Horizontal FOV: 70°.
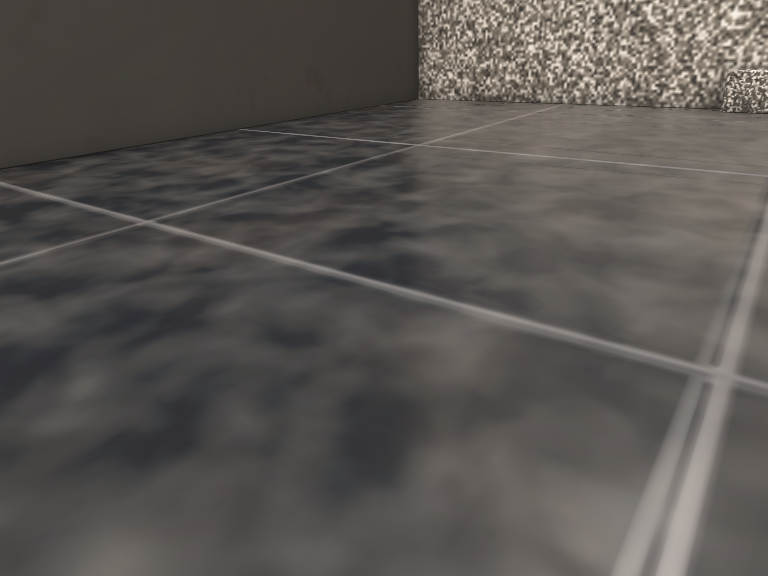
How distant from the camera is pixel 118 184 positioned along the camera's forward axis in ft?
1.66

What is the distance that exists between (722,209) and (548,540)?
33.4cm

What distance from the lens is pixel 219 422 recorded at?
0.18 metres

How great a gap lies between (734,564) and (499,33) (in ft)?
3.55

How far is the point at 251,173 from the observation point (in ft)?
1.75

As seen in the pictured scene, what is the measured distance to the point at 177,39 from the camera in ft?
2.35

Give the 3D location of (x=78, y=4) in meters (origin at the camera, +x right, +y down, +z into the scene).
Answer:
(-0.343, -0.318, 0.613)

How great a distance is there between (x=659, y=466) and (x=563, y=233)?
20.8cm

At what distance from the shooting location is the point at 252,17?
2.634 ft

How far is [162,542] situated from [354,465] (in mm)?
53

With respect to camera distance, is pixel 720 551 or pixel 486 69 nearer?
pixel 720 551

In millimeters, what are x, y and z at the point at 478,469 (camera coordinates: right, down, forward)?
(27, 51, 155)

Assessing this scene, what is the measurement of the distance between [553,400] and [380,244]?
17.2 centimetres

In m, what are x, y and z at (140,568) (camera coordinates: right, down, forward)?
(-0.057, 0.066, 0.128)

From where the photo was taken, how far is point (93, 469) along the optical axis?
0.16 meters

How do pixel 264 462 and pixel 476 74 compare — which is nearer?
pixel 264 462

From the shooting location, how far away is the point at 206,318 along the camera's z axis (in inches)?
9.73

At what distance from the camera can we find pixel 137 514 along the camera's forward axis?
14.3 cm

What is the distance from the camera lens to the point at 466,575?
0.12 meters

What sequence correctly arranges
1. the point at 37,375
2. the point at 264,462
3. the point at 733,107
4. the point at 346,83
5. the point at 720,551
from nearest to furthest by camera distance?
the point at 720,551 < the point at 264,462 < the point at 37,375 < the point at 733,107 < the point at 346,83

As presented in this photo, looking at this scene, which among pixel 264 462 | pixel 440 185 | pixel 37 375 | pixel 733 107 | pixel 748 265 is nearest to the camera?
pixel 264 462

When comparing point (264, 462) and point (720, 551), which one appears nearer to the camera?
point (720, 551)

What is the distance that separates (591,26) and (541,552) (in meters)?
1.02
